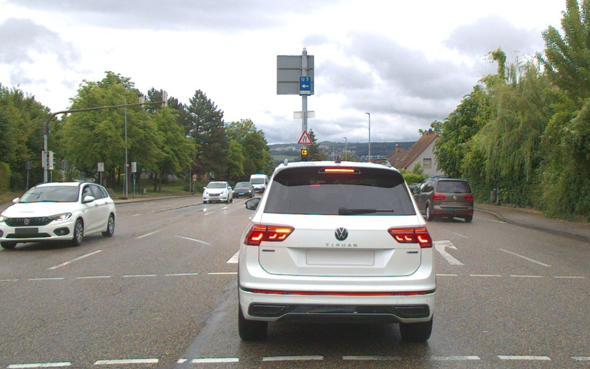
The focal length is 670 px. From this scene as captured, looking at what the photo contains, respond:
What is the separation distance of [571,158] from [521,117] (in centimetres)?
1021

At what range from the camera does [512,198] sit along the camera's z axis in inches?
1495

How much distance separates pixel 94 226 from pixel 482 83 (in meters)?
29.1

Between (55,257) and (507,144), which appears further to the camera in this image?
(507,144)

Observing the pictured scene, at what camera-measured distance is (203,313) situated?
765 centimetres

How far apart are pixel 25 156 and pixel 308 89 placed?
34.6 metres

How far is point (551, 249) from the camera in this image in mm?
14962

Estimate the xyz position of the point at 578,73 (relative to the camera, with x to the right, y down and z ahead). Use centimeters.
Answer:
(1030, -383, 2378)

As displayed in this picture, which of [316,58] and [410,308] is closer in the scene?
[410,308]

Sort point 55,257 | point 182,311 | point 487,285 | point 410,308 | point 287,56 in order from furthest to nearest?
point 287,56 > point 55,257 > point 487,285 > point 182,311 > point 410,308

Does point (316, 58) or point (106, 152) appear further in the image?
point (106, 152)

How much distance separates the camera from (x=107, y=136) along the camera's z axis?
195ft

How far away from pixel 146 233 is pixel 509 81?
885 inches

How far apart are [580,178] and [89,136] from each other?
47.1 metres

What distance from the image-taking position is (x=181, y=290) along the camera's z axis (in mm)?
9414

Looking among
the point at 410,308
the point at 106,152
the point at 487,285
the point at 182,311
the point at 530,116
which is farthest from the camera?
the point at 106,152

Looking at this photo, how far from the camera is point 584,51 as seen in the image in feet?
75.0

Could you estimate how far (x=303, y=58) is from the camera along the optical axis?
35574 millimetres

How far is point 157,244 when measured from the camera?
16.2 m

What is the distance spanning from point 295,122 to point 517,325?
29.0 meters

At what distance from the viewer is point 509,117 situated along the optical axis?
33.1m

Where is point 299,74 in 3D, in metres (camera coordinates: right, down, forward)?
(0.27, -5.60, 35.82)

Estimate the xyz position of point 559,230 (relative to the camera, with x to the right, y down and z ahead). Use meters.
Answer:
(8.28, 1.38, 20.65)
